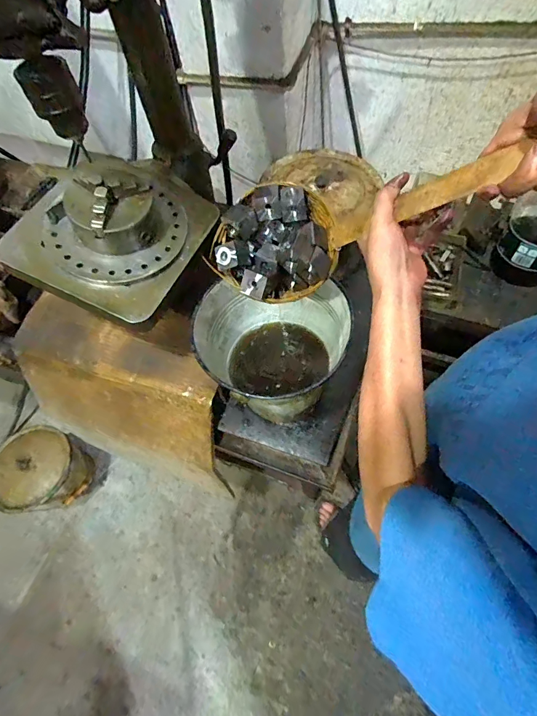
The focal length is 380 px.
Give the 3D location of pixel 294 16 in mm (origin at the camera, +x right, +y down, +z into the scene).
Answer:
(76, -965, 1028)

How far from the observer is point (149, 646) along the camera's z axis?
1.22 m

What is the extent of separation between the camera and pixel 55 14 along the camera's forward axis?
0.35 m

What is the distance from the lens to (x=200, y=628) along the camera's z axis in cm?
121.4

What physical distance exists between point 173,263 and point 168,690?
4.109 ft

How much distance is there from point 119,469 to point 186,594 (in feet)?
1.54

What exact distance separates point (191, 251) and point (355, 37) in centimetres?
97.0

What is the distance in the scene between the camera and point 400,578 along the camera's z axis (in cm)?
26.9

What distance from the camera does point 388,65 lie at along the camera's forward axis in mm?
1109

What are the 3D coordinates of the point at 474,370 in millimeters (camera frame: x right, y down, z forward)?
(196, 10, 356)

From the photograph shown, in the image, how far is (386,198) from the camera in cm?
36.2

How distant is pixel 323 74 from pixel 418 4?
1.003 feet

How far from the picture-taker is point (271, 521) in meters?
1.30

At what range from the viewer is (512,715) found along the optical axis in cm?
16.6

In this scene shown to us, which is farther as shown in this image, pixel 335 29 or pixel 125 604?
pixel 125 604

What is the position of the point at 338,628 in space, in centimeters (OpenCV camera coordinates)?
(20.9, 79.2, 115.5)

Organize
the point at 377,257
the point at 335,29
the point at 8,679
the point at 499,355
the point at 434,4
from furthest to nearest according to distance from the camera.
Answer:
the point at 8,679 > the point at 335,29 > the point at 434,4 > the point at 377,257 > the point at 499,355

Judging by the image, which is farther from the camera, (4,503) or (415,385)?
(4,503)

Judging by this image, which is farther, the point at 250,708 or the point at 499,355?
the point at 250,708

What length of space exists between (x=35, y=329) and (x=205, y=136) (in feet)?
2.79

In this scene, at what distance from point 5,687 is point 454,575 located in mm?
1548

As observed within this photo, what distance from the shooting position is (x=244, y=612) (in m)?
1.19

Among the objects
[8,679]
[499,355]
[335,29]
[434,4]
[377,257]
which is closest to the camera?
[499,355]
